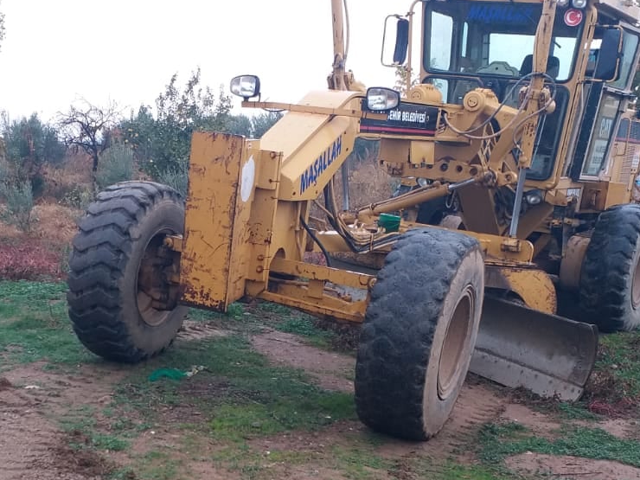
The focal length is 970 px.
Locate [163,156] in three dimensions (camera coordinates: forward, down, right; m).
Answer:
(18.15, -1.55, -2.94)

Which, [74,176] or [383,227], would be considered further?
[74,176]

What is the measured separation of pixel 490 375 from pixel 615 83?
3.18 metres

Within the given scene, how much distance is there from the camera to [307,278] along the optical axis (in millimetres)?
6631

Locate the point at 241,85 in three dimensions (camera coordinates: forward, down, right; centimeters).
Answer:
(685, -107, -55)

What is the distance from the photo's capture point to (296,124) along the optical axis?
7.17 m

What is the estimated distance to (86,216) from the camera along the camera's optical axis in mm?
6854

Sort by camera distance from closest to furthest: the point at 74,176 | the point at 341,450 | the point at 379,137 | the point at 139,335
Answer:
the point at 341,450
the point at 139,335
the point at 379,137
the point at 74,176

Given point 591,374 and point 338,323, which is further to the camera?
point 338,323

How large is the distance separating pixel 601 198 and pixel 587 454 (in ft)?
14.4

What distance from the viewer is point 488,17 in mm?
8976

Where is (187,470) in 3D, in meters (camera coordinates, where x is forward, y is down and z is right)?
(5.31, 1.28, -0.74)

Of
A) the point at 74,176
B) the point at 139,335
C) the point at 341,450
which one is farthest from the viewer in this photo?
the point at 74,176

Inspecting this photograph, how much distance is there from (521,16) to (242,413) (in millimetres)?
4530

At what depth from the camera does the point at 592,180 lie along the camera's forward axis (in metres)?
9.86

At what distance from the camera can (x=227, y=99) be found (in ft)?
61.6

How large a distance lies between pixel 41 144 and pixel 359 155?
868 centimetres

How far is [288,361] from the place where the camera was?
811cm

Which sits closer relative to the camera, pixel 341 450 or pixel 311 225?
pixel 341 450

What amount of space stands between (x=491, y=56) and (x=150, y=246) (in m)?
3.74

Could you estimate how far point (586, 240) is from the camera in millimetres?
9649

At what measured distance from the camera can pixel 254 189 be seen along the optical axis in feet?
21.1

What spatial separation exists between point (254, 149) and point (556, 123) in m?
3.54
